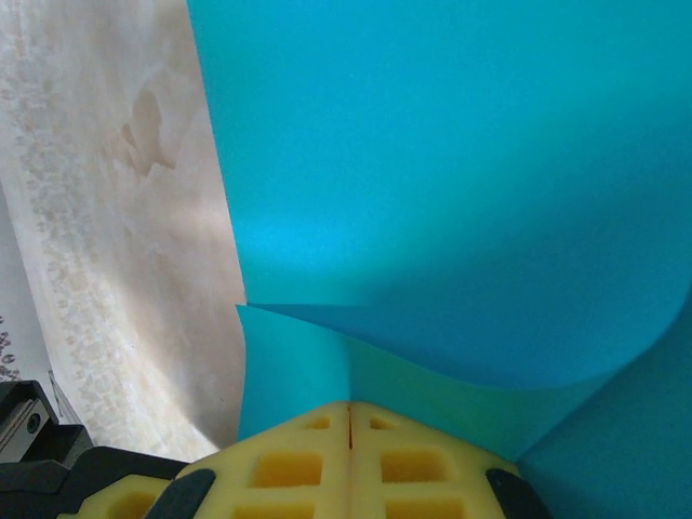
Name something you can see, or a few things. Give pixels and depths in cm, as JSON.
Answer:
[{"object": "paper", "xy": [453, 161], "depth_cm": 7.5}]

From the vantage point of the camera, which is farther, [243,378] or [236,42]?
[243,378]

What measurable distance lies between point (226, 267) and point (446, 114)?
7.8 cm

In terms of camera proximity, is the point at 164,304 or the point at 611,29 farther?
the point at 164,304

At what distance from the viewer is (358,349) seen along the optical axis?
0.318 feet

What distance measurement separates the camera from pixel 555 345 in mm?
70

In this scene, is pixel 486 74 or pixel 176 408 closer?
pixel 486 74

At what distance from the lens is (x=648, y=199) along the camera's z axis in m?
0.056

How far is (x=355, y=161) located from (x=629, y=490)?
7.4 cm

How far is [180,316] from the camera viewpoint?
0.537ft

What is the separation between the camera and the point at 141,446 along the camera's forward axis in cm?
27.4

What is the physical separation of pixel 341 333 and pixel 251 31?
7.1cm

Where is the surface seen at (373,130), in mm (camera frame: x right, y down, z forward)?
(5, -27, 84)

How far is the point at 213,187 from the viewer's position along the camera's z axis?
0.393 ft

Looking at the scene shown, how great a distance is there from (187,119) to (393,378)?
9.2 cm

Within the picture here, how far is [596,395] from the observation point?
66 millimetres

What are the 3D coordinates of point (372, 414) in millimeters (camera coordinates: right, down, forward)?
(5, 30, 84)

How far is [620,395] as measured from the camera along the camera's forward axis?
6.4cm
